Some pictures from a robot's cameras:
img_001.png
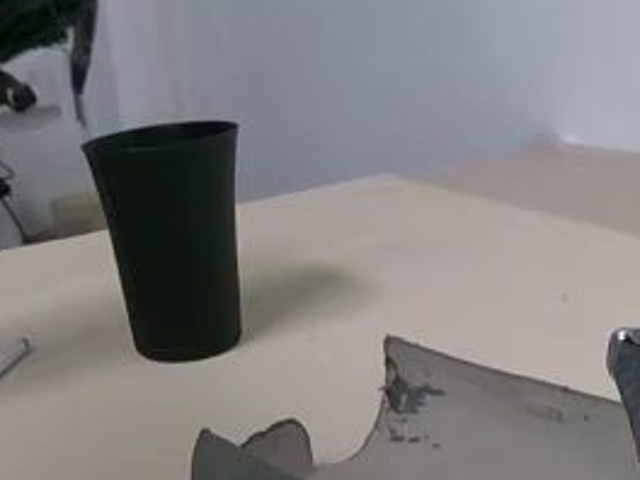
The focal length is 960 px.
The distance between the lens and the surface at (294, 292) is 594 mm.
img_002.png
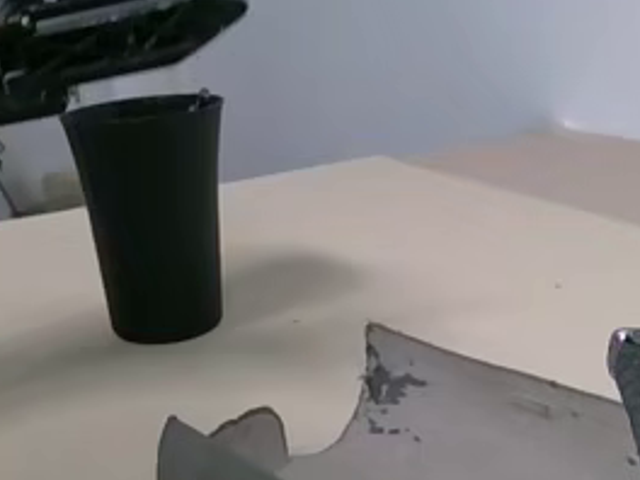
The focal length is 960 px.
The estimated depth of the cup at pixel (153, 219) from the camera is 460 mm.
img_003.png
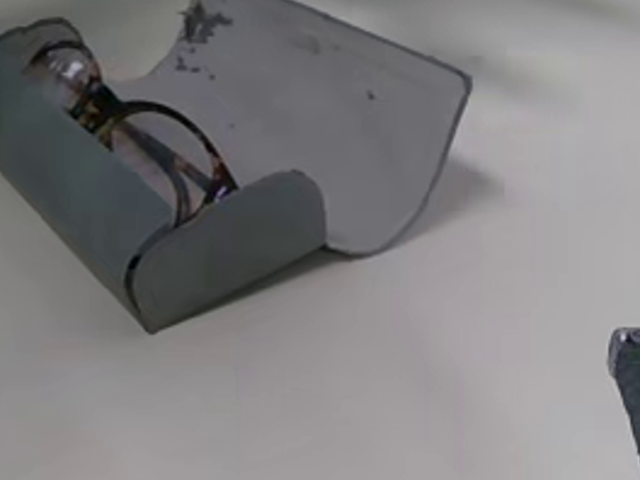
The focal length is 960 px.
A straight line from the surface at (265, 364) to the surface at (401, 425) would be 35 mm long.
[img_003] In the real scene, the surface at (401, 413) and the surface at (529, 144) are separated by 138 mm, point to point.
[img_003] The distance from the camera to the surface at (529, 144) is 321 mm.
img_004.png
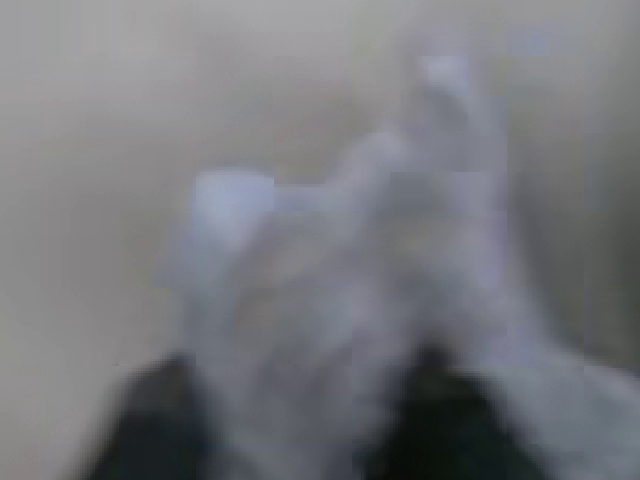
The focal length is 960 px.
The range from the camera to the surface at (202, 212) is 95 mm.
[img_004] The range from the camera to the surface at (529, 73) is 133 mm.
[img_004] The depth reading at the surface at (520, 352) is 93 mm.
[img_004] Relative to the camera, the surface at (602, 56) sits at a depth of 135 mm.
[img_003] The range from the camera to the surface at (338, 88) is 304 mm.
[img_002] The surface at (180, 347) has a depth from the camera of 471 mm.
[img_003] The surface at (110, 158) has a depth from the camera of 236 mm.
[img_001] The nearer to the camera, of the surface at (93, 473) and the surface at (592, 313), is the surface at (93, 473).
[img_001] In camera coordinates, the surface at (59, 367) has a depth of 499 mm.
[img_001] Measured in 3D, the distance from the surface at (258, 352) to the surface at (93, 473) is 138 mm.
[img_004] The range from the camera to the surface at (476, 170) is 105 mm.
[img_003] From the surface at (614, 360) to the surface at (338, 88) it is 206 mm.
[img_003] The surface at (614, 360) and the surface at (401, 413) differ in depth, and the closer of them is the surface at (614, 360).
